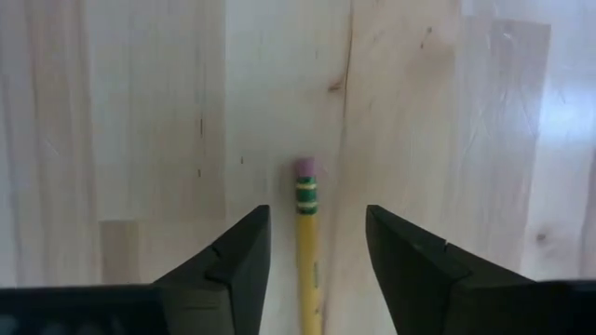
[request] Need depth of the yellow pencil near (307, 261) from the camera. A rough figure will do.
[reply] 12cm
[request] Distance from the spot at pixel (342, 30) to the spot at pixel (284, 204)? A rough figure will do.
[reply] 7cm
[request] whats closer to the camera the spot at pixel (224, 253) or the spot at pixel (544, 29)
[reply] the spot at pixel (224, 253)
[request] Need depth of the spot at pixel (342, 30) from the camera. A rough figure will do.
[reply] 12cm
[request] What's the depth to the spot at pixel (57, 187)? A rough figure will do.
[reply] 11cm
